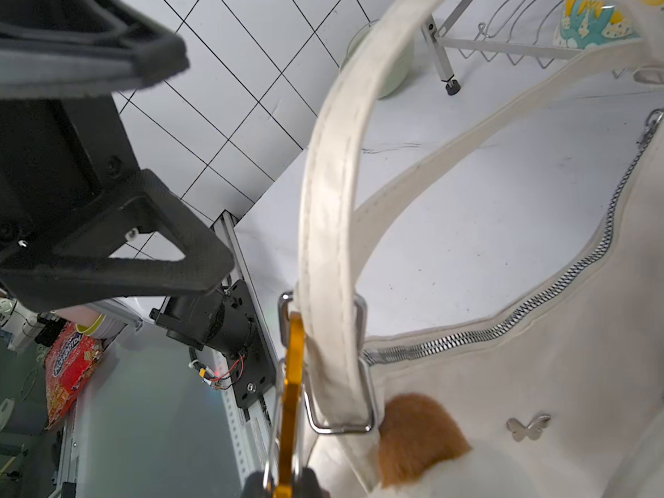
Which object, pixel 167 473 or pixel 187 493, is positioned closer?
pixel 187 493

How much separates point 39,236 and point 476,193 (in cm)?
41.4

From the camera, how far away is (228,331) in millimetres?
506

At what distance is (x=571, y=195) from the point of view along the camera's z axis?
38.2 cm

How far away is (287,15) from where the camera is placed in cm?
63.4

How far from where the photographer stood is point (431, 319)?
1.313ft

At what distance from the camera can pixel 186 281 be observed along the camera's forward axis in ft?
0.39

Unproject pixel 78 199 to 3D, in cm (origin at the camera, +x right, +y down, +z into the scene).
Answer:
(-9.5, -1.7, 13.1)

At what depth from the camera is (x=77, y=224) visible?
123 mm

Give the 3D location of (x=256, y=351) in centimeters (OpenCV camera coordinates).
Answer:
(-10.8, 13.5, 51.6)

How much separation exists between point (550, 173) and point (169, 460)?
59.2 cm

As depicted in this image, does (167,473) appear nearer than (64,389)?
Yes

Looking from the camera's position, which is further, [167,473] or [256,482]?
[167,473]

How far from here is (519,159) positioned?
0.43 m

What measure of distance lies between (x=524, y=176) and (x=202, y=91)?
1.632ft

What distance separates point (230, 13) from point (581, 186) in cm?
52.4

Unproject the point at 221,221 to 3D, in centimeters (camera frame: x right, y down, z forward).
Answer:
(-23.1, -5.1, 75.9)

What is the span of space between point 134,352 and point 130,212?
0.72 metres

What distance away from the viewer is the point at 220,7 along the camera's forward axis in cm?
58.5

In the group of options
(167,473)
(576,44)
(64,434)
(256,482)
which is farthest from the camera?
(64,434)

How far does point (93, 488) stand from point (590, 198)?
32.31 inches

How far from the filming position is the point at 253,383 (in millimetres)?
487

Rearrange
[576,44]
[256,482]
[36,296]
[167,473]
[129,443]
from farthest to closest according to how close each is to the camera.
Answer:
1. [129,443]
2. [167,473]
3. [576,44]
4. [36,296]
5. [256,482]
